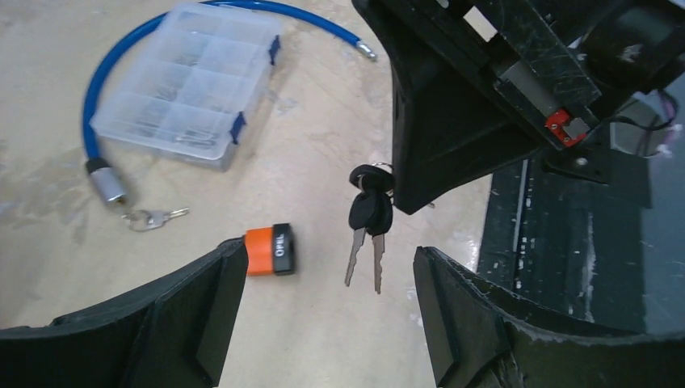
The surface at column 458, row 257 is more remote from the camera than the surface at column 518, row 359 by 27.1 centimetres.
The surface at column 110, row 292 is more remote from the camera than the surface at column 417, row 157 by 14.5 centimetres.
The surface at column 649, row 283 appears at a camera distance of 32.0 centimetres.
